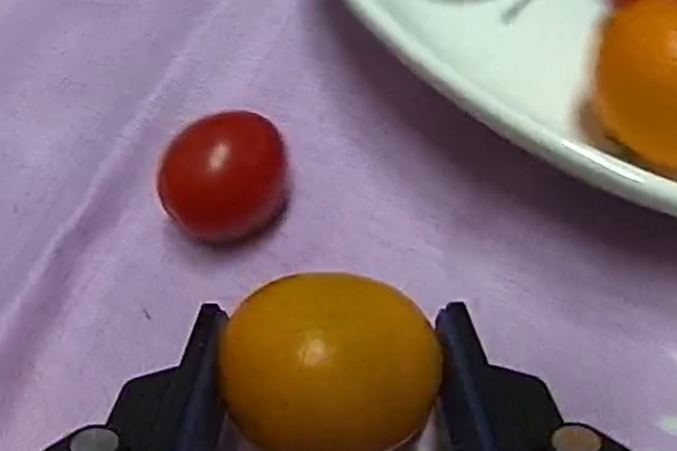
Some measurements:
To tow the red tomato located at (222, 182) over to the orange fruit located at (674, 78), which way should the robot drag it, right or left?
[a] right
[b] left
=> a
If the red tomato located at (222, 182) and the orange fruit located at (674, 78) exchange spots in this image, where does the orange fruit located at (674, 78) sit relative to the red tomato located at (222, 182), left or right?
[a] left
[b] right
=> a
Scanning this photo from bottom to top, which do you reach first, the red tomato located at (222, 182) or the orange fruit located at (674, 78)?
[a] the red tomato
[b] the orange fruit
=> a
